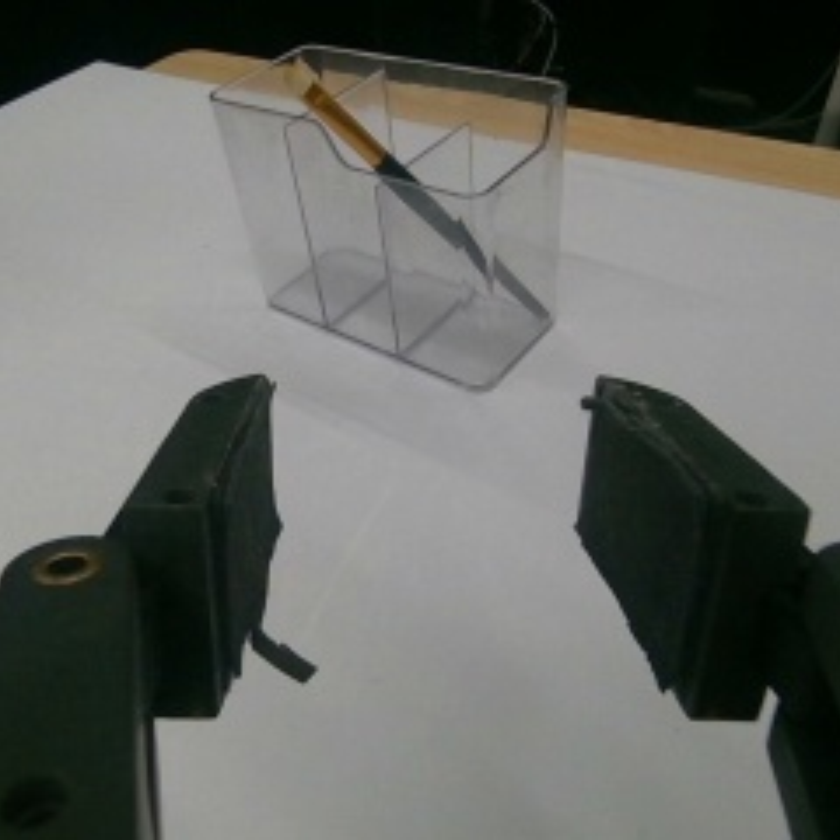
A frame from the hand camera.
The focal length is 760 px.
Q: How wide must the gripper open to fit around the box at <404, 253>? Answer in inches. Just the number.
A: 5.2
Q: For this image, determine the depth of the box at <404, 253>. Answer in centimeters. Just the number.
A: 27.6
